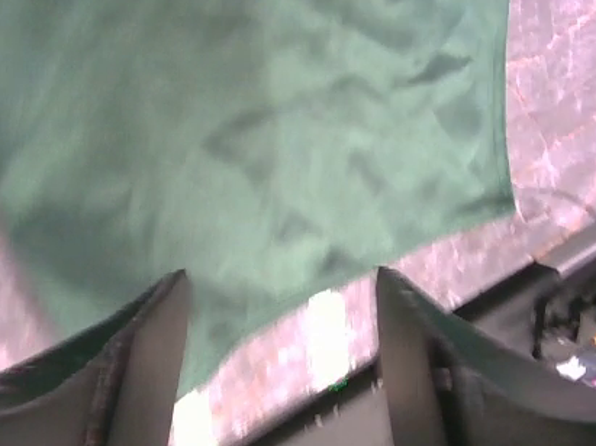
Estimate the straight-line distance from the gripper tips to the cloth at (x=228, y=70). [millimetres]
99mm
